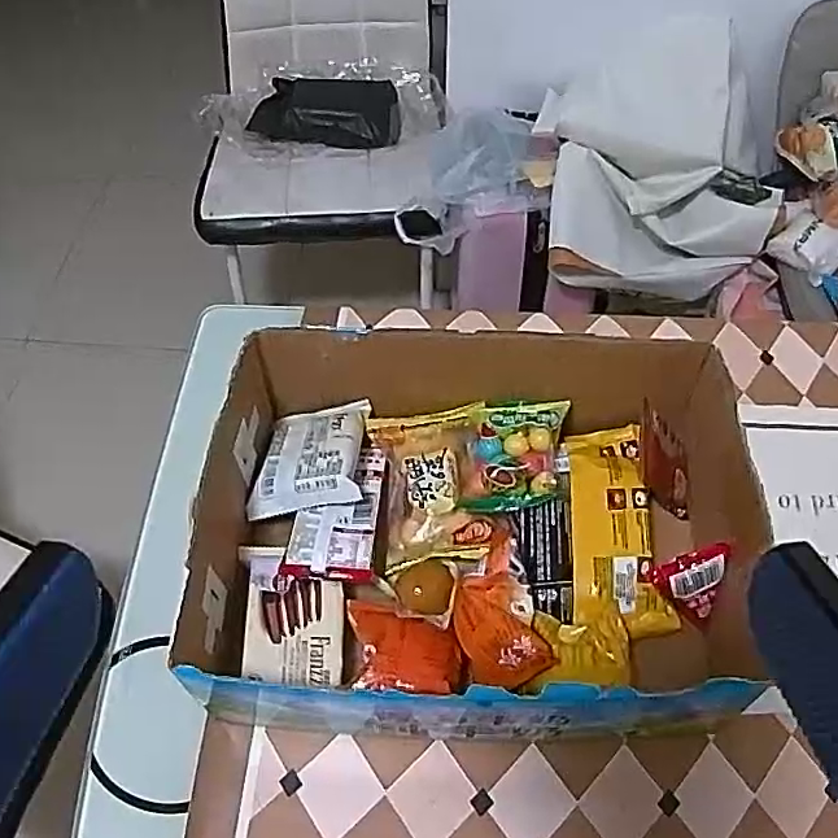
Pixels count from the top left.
A grasp on the candy bag at pixel (518, 437) requires a jaw opening of about 5.9 centimetres.
In this image, the depth of the cardboard box at pixel (417, 372) is roughly 56.0 centimetres.
The picture puts the candy bag at pixel (518, 437) at a depth of 53.6 centimetres.
